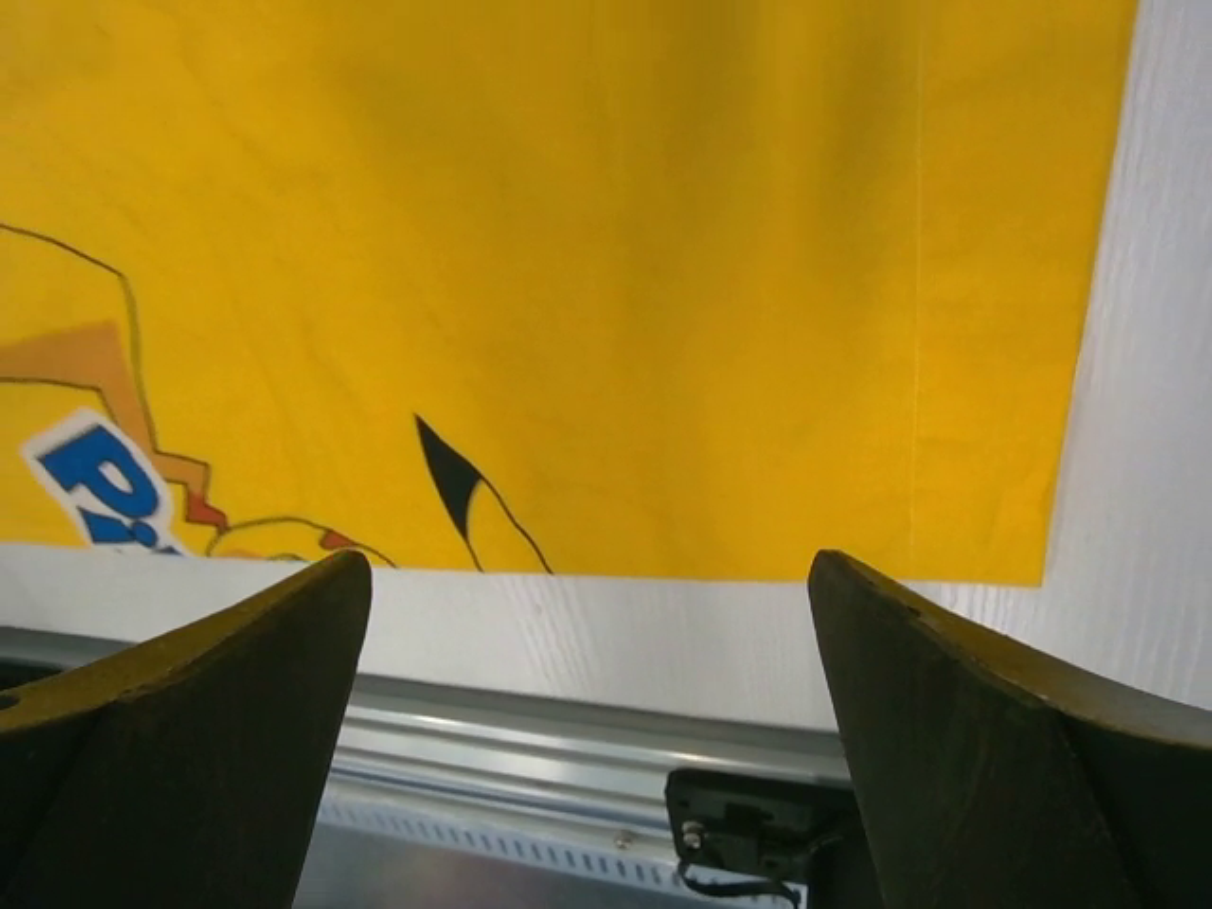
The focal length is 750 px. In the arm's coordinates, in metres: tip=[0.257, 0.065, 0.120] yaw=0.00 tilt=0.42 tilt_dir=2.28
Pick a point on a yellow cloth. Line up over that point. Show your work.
Yellow cloth: pixel (570, 247)
Going straight down, the gripper lands at: (685, 352)
Gap right in the image ≈ -0.038 m
Gap up in the image ≈ 0.031 m
Image right, in the arm's axes = (cos(yaw), sin(yaw)) = (cos(0.00), sin(0.00)) = (1.000, 0.000)
Image up, in the arm's axes = (-sin(yaw), cos(yaw)) = (0.000, 1.000)
Move = gap right × image right + gap up × image up = -0.038 × (1.000, 0.000) + 0.031 × (0.000, 1.000) = (-0.038, 0.031) m
Target = tip + move = (0.257, 0.065) + (-0.038, 0.031) = (0.219, 0.096) m
Distance to move = √((-0.038)² + 0.031²) = 0.049 m
Lined up already (within 0.02 m)? 0.049 ≥ 0.02, so no
